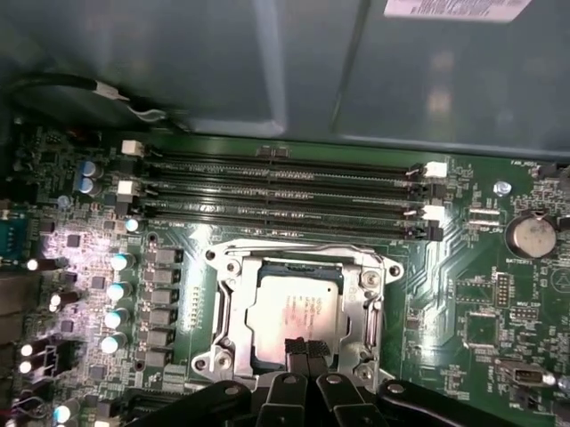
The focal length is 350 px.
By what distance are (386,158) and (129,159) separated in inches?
5.20

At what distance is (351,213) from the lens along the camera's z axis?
7.08 inches

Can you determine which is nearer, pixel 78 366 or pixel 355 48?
pixel 355 48

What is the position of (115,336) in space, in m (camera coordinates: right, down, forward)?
(-0.085, 0.060, 0.175)

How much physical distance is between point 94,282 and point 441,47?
0.611ft

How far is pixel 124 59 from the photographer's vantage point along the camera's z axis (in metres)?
0.124

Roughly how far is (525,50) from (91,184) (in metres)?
0.187

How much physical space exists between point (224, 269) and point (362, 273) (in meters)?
0.069

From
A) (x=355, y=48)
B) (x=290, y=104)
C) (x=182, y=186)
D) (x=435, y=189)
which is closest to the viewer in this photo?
(x=355, y=48)

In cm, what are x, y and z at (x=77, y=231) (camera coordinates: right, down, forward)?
(-11.1, 0.7, 18.7)

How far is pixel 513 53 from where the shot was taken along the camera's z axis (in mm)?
95

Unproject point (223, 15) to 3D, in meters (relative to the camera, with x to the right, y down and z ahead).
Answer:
(-0.017, -0.055, 0.094)

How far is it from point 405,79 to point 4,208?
8.12 inches

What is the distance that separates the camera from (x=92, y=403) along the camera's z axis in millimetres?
180

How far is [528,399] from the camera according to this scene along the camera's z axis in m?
0.166

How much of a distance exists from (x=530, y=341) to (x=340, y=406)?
0.134 m

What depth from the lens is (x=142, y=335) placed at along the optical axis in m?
0.181

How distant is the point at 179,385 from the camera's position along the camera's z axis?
0.179 meters

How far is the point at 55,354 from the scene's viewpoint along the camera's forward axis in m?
0.171

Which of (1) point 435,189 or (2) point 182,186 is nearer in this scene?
(1) point 435,189

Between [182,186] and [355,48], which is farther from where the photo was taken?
[182,186]

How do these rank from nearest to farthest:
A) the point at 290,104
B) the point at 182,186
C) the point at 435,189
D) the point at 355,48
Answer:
the point at 355,48 < the point at 290,104 < the point at 435,189 < the point at 182,186

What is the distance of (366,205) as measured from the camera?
179mm
